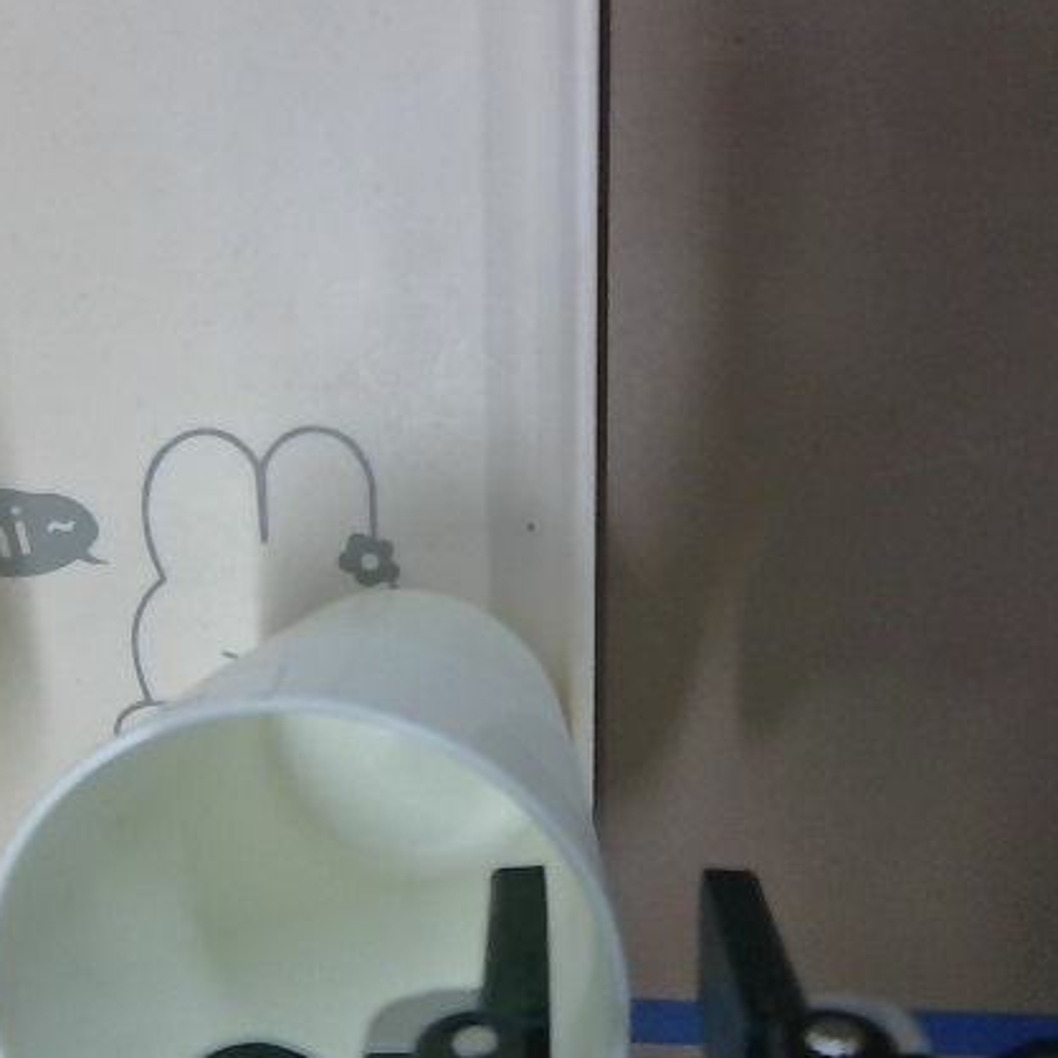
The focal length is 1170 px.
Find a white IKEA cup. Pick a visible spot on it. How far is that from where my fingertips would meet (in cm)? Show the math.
Where the fingertips would meet: at (639, 942), depth ≈ 16.0 cm
White IKEA cup: at (264, 869), depth ≈ 20.7 cm
Ahead = object depth − fingertip depth = 20.7 − 16.0 = 4.7 cm
Right of the fingertips ≈ -6.2 cm
Down from the fingertips ≈ 0.4 cm
Straight-line distance = √(ahead² + right² + down²) = √(4.7² + (-6.2)² + 0.4²) = 7.8 cm
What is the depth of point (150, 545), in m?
0.21
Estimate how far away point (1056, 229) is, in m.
0.19
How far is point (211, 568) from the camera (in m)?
0.21
